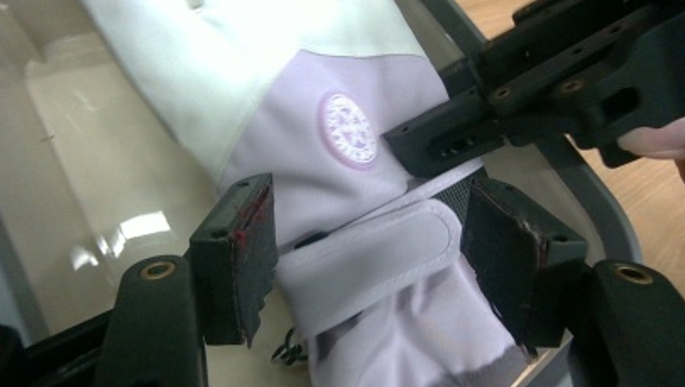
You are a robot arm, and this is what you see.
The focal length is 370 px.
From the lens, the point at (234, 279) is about 6.8 centimeters away.
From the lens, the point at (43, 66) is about 19.0 centimeters away.
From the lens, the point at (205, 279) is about 6.9 centimeters away.
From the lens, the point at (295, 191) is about 11.5 centimeters away.
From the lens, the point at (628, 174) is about 29.7 centimeters away.
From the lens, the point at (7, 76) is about 17.1 centimeters away.
